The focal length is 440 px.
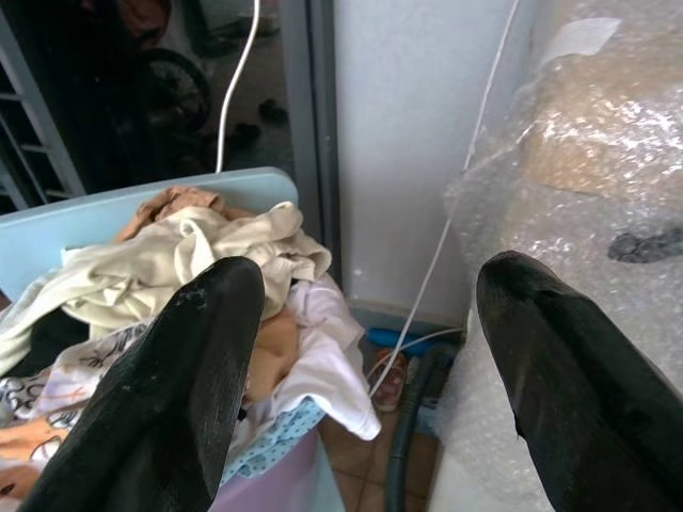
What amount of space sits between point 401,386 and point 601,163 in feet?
2.51

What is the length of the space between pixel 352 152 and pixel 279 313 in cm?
52.6

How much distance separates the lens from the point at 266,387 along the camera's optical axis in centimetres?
31.7

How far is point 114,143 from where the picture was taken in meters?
1.05

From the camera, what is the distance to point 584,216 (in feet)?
0.76

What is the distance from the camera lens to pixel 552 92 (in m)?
0.23

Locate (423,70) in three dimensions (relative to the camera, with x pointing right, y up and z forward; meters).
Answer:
(0.131, 0.307, 0.722)

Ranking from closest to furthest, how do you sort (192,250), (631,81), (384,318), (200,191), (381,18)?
(631,81) < (192,250) < (200,191) < (381,18) < (384,318)

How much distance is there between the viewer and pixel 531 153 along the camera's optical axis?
0.773 feet

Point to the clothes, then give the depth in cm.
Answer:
(181,262), 35.4 cm

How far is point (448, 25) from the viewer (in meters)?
0.67

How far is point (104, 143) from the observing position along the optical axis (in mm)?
1033

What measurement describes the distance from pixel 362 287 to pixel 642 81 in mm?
810

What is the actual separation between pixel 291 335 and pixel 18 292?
0.30m

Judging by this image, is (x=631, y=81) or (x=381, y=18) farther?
(x=381, y=18)

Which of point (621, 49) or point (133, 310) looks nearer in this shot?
point (621, 49)

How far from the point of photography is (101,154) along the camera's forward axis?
1.03 metres

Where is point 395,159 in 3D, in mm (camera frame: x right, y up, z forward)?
(96, 178, 826)
